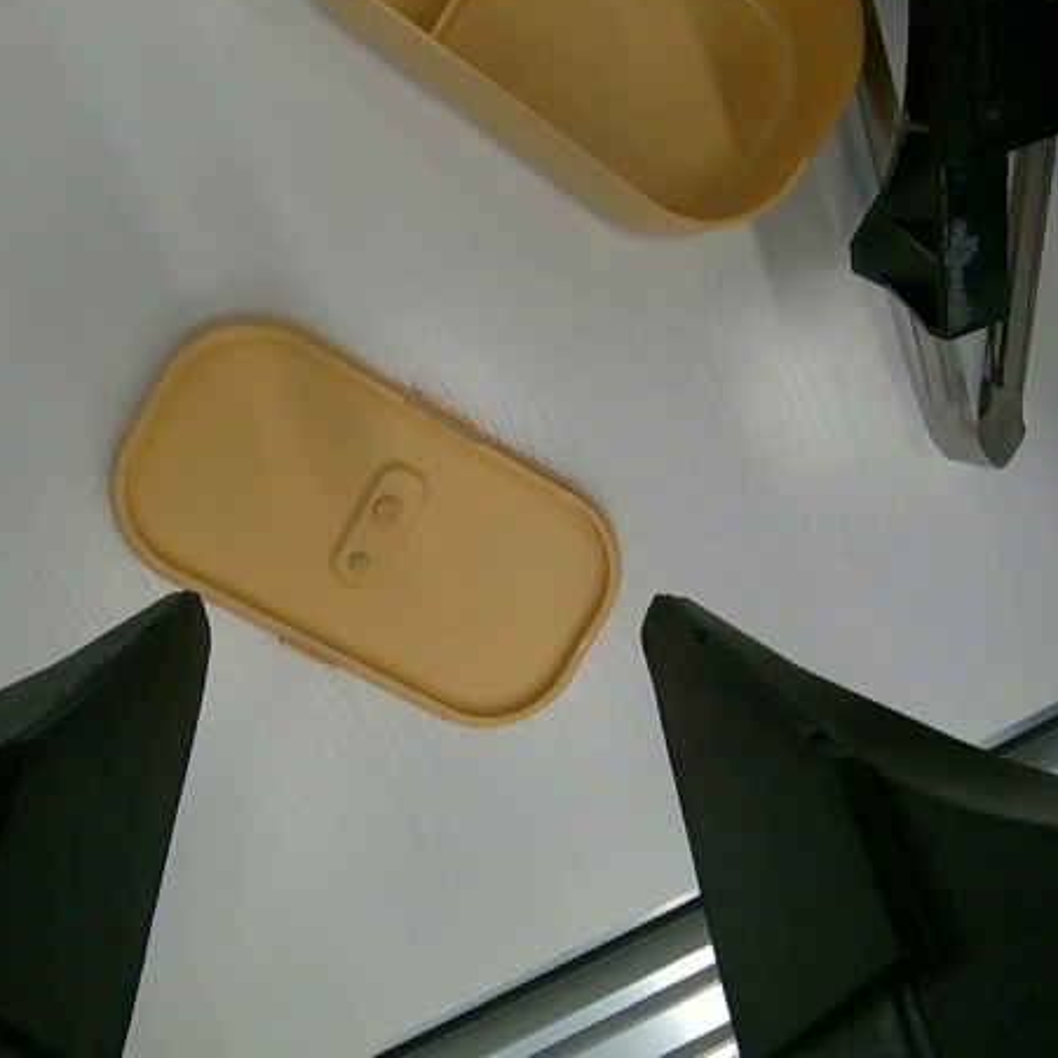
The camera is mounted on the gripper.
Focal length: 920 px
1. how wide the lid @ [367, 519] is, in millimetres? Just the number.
102
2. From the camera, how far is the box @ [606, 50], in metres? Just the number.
0.323
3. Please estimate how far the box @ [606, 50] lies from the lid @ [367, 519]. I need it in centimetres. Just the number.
18.8
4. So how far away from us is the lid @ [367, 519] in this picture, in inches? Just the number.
13.0
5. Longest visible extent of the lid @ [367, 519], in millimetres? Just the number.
183
